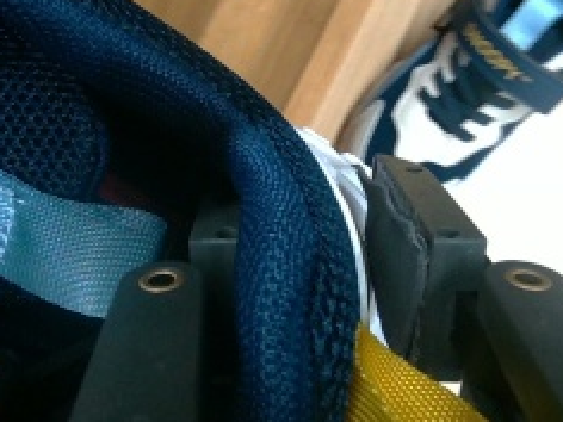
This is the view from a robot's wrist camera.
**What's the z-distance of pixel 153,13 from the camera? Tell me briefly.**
About 19.3 centimetres from the camera.

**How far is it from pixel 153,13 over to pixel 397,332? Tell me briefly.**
I'd say 15.5 centimetres.

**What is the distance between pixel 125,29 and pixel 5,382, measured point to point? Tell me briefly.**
It comes to 5.8 centimetres.

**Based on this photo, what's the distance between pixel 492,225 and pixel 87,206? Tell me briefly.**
roughly 31.3 centimetres

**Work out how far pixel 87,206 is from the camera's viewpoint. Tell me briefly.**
About 10.3 centimetres.

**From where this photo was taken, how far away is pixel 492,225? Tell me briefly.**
It's 35.6 centimetres away.

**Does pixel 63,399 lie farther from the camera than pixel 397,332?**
no

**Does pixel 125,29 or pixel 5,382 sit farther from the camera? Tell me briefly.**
The more distant is pixel 125,29.

